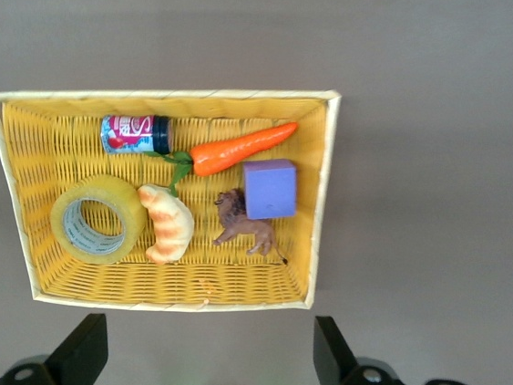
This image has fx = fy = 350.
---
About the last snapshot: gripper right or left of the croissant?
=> Right.
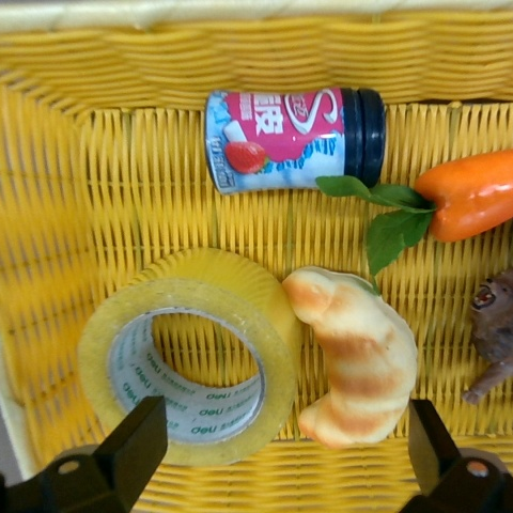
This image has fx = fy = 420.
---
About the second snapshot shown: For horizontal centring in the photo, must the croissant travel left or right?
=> Left.
